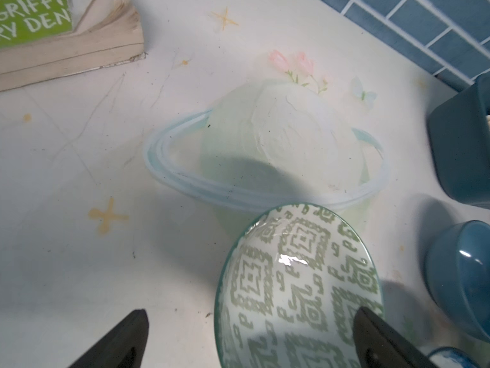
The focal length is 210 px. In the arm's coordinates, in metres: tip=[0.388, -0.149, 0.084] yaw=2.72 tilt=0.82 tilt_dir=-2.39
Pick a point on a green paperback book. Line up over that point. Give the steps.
Green paperback book: at (0, 16)
Going straight down, the gripper lands at: (211, 287)
Error right in the picture: about -0.139 m
Error up in the picture: about 0.150 m
Picture right, in the arm's axes = (cos(yaw), sin(yaw)) = (cos(2.72), sin(2.72)) = (-0.912, 0.409)
Picture up, in the arm's axes = (-sin(yaw), cos(yaw)) = (-0.409, -0.912)
Move = error right * picture right + error up * picture up = -0.139 * (-0.912, 0.409) + 0.150 * (-0.409, -0.912) = (0.065, -0.194) m
Goal = tip + move = (0.388, -0.149) + (0.065, -0.194) = (0.453, -0.343) m
Length of the move = sqrt(0.065^2 + (-0.194)^2) = 0.205 m
Lined up before the move (within 0.02 m)? 0.205 >= 0.02, so no
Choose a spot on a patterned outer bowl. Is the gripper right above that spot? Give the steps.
Patterned outer bowl: at (298, 282)
Going straight down, the gripper lands at: (211, 287)
Error right in the picture: about 0.065 m
Error up in the picture: about 0.003 m
Picture right, in the arm's axes = (cos(yaw), sin(yaw)) = (cos(2.72), sin(2.72)) = (-0.912, 0.409)
Picture up, in the arm's axes = (-sin(yaw), cos(yaw)) = (-0.409, -0.912)
Move = error right * picture right + error up * picture up = 0.065 * (-0.912, 0.409) + 0.003 * (-0.409, -0.912) = (-0.061, 0.024) m
Goal = tip + move = (0.388, -0.149) + (-0.061, 0.024) = (0.327, -0.125) m
Length of the move = sqrt((-0.061)^2 + 0.024^2) = 0.066 m
Lined up (within 0.02 m)? 0.066 >= 0.02, so no
